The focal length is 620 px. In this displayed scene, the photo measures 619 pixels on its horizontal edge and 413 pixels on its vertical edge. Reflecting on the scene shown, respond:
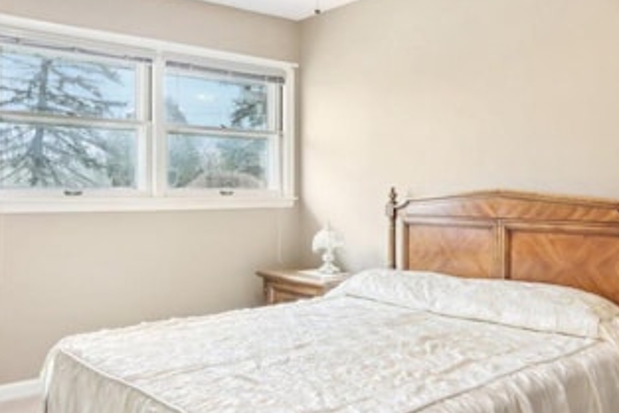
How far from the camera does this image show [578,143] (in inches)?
127

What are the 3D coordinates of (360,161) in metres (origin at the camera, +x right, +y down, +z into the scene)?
(0.37, -0.33, 4.45)

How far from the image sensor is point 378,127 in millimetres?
4306

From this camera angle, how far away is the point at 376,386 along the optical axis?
6.40ft

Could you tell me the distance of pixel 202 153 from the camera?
14.9 feet

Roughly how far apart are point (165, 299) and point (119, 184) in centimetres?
84

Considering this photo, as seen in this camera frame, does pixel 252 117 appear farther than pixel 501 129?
Yes

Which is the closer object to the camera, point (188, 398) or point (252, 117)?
point (188, 398)

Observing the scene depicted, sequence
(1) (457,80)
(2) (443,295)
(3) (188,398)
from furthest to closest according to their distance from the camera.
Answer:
1. (1) (457,80)
2. (2) (443,295)
3. (3) (188,398)

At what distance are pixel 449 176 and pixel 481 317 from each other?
3.80 feet

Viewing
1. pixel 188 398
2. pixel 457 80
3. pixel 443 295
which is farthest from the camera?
pixel 457 80

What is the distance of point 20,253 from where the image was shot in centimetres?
364

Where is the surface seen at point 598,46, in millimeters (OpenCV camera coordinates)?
(1465, -817, 3149)

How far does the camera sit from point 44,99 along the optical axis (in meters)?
3.76

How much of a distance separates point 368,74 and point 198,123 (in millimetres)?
1276

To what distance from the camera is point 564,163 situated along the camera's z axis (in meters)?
3.29

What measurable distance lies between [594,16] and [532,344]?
1763mm

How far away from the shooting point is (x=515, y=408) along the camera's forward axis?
6.35 feet

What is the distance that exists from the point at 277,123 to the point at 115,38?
4.76 ft

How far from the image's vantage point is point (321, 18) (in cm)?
477

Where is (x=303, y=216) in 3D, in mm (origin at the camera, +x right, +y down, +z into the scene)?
(-50, 74, 4956)

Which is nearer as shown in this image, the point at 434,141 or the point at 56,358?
the point at 56,358

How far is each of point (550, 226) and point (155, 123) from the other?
2592mm
